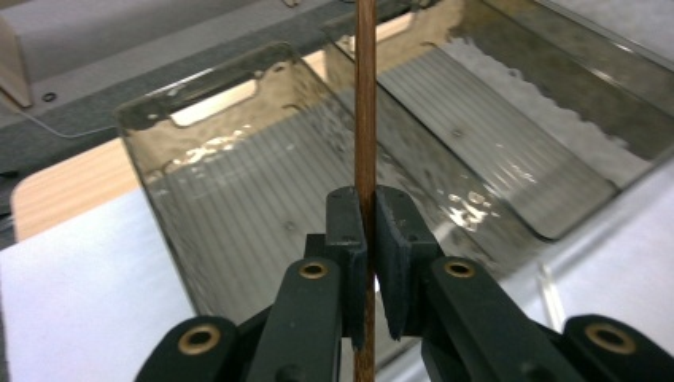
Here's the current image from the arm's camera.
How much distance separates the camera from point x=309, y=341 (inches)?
2
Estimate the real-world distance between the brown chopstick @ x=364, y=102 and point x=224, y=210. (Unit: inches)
9
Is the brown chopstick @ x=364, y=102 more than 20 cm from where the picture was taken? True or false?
False
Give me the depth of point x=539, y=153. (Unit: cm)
32
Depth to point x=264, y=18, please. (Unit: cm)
158
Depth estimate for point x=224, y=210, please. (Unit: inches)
12
